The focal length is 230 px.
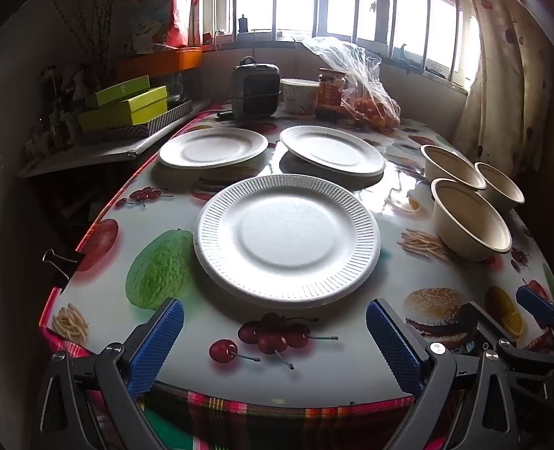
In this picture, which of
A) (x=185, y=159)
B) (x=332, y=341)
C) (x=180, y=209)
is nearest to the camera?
(x=332, y=341)

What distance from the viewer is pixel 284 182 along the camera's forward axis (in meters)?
0.268

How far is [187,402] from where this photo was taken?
10.4 centimetres

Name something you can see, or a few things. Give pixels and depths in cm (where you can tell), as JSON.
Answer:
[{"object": "white tub", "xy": [298, 96], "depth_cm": 50.9}, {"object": "dark small heater", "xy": [254, 89], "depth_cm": 42.4}, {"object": "curtain", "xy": [496, 81]}, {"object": "jar", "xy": [330, 92], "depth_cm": 46.3}]

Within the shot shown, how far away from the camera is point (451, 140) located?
68.7 centimetres

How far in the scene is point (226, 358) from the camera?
0.129m

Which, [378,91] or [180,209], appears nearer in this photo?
[180,209]

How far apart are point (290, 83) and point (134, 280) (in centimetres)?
53.8

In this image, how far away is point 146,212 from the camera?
235 millimetres

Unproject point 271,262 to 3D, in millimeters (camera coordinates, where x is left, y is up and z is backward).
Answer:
(4, -31, -188)

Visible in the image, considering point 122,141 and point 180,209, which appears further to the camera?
point 122,141

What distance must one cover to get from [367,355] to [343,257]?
0.087 meters

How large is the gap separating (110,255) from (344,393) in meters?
0.242

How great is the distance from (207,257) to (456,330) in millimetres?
225

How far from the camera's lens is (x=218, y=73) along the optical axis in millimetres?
675

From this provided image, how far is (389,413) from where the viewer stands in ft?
0.318

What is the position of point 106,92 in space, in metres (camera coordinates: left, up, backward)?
(0.393, 0.319, -0.349)

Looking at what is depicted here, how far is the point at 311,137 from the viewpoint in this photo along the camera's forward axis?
14.80 inches
